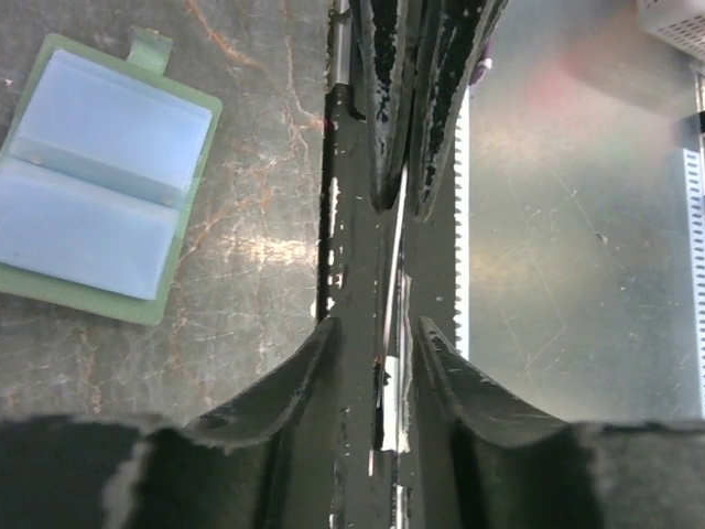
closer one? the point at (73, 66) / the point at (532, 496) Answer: point at (532, 496)
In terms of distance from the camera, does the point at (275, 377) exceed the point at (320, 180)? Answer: no
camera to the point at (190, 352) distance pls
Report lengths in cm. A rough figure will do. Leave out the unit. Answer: 31
